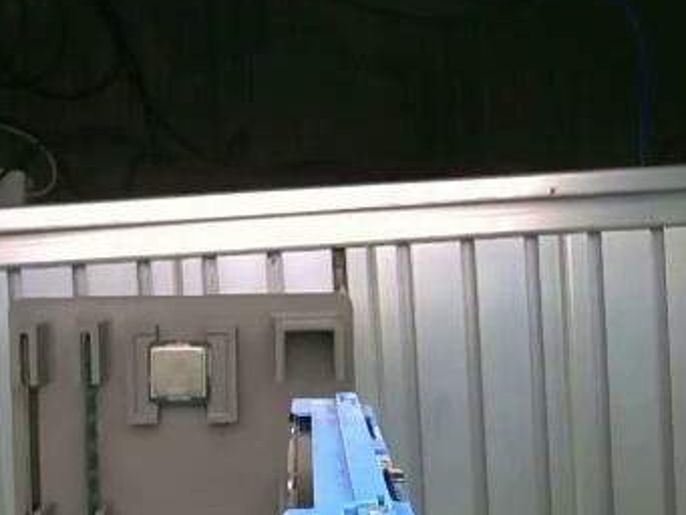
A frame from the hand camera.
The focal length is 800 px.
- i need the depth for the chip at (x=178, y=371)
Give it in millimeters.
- ~464mm.
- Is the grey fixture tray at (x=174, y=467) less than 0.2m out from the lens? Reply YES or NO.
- NO.
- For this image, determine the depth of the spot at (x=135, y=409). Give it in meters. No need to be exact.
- ~0.46m.
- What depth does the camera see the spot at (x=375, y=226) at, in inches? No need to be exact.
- ~19in.
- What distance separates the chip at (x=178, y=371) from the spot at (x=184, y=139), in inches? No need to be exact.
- ~35in.
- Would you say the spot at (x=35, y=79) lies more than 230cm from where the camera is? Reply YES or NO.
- NO.
